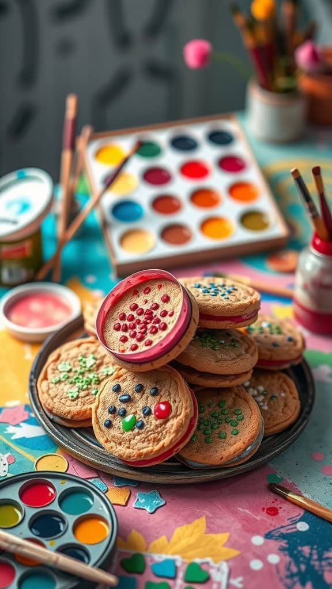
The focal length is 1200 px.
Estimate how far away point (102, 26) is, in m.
1.32
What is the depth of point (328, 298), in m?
0.91
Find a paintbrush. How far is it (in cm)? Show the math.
Pixel: (85, 214)
Endpoints: (37, 279), (139, 141)
Span in the image = sqrt((139 - 37)**2 + (279 - 141)**2) = 172 px
True span ~ 14.1 cm
Depth = focal length * true span / span in the image = 1200 * 14.1 / 172 = 98.4 cm
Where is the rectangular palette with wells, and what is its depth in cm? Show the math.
Pixel: (182, 194)
Endpoints: (90, 182), (278, 209)
Span in the image = sqrt((278 - 90)**2 + (209 - 182)**2) = 190 px
True span ~ 16.2 cm
Depth = focal length * true span / span in the image = 1200 * 16.2 / 190 = 102.3 cm
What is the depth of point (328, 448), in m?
0.82
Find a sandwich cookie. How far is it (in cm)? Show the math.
Pixel: (144, 416)
Endpoints: (93, 430), (195, 400)
Span in the image = sqrt((195 - 93)**2 + (430 - 400)**2) = 106 px
True span ~ 6.8 cm
Depth = focal length * true span / span in the image = 1200 * 6.8 / 106 = 77.0 cm
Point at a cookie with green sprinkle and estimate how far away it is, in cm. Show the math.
Pixel: (74, 381)
Endpoints: (57, 420), (93, 337)
Span in the image = sqrt((93 - 57)**2 + (420 - 337)**2) = 90 px
True span ~ 6.2 cm
Depth = focal length * true span / span in the image = 1200 * 6.2 / 90 = 82.7 cm
